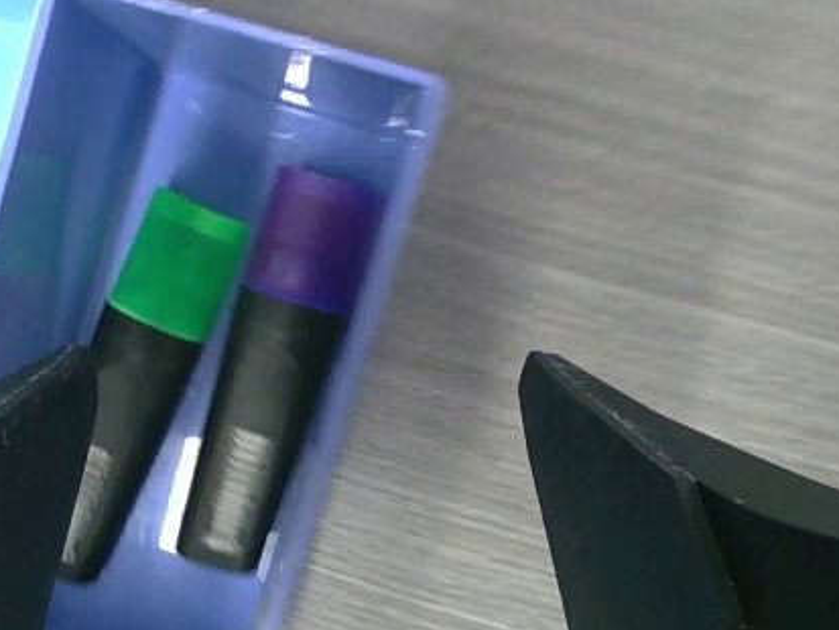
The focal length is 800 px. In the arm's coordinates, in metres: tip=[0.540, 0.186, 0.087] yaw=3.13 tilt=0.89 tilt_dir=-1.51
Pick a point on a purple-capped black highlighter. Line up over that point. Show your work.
Purple-capped black highlighter: at (275, 356)
Spot straight below the gripper: (319, 355)
Error right in the image ≈ -0.011 m
Error up in the image ≈ 0.000 m
Image right, in the arm's axes = (cos(yaw), sin(yaw)) = (cos(3.13), sin(3.13)) = (-1.000, 0.012)
Image up, in the arm's axes = (-sin(yaw), cos(yaw)) = (-0.012, -1.000)
Move = error right × image right + error up × image up = -0.011 × (-1.000, 0.012) + 0.000 × (-0.012, -1.000) = (0.011, 0.000) m
Goal = tip + move = (0.540, 0.186) + (0.011, 0.000) = (0.551, 0.186) m
Distance to move = √(0.011² + 0.000²) = 0.011 m
Already lined up (within 0.02 m)? 0.011 < 0.02, so yes
